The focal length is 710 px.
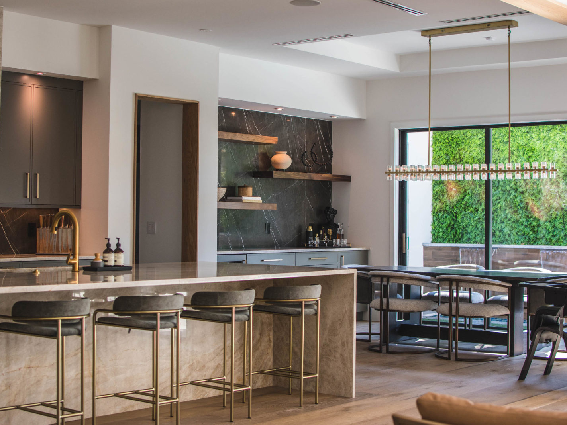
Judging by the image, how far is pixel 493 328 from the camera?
7.89 metres

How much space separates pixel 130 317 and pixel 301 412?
4.17 feet

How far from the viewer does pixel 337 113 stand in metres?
8.56

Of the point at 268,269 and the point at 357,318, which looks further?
the point at 357,318

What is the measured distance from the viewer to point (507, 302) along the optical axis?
6.58 m

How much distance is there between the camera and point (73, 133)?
6315 millimetres

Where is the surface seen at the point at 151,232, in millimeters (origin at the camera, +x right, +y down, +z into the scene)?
(-1341, 203, 7189)

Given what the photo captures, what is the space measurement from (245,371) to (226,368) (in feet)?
0.69

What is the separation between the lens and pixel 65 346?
13.6 ft

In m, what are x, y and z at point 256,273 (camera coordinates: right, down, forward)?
(-0.17, 0.38, 4.44)

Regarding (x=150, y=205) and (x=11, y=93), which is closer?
(x=11, y=93)

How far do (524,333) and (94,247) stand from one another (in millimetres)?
4569

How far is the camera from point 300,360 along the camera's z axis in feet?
15.6

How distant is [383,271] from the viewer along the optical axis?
665 cm

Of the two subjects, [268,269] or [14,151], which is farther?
[14,151]

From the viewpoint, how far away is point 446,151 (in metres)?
8.43

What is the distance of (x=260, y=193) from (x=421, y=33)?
263 centimetres

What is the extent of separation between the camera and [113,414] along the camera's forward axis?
4.40m

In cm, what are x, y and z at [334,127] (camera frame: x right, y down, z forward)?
(66, -111, 923)

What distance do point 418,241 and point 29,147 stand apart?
470 centimetres

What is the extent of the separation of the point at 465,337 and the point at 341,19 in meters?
3.20

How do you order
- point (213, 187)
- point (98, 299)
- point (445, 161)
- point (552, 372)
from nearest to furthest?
point (98, 299) → point (552, 372) → point (213, 187) → point (445, 161)

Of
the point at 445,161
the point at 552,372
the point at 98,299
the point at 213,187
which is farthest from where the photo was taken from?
the point at 445,161
